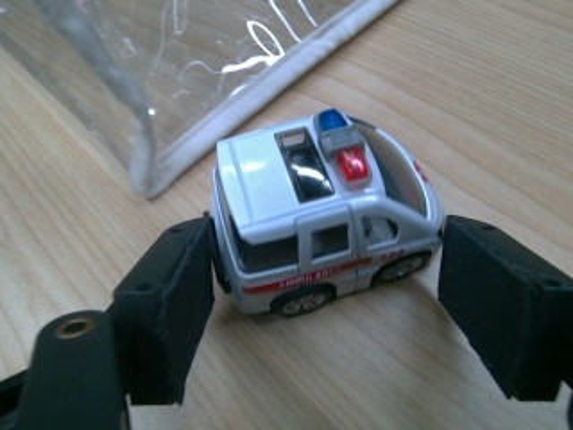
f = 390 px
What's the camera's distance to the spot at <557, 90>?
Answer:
That's 14.8 centimetres.
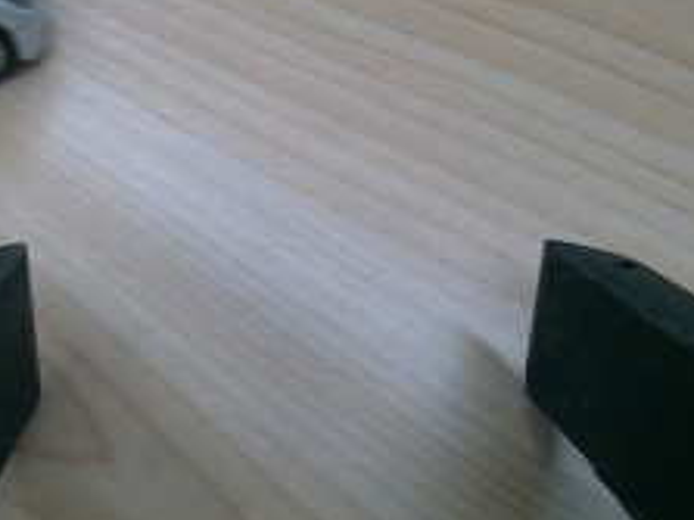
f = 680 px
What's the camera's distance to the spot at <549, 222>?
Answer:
That's 13.1 centimetres.
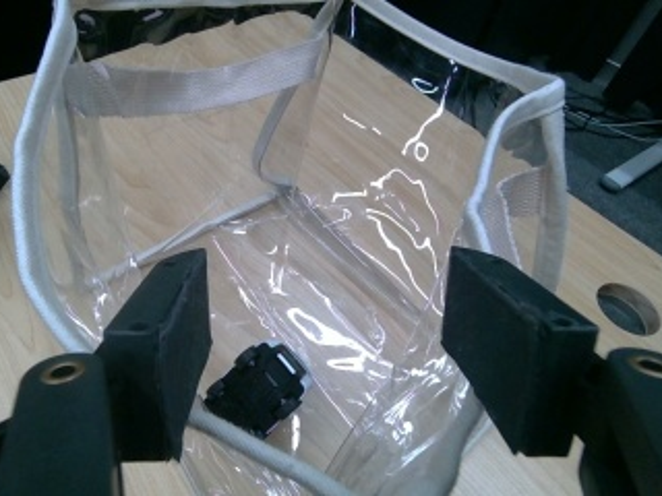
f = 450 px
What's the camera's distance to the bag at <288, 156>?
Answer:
That's 34.3 centimetres.
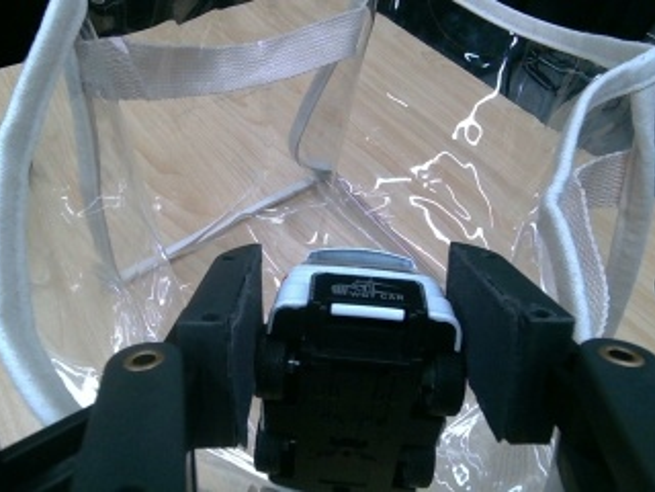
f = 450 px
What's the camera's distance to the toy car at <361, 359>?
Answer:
That's 8.5 centimetres.
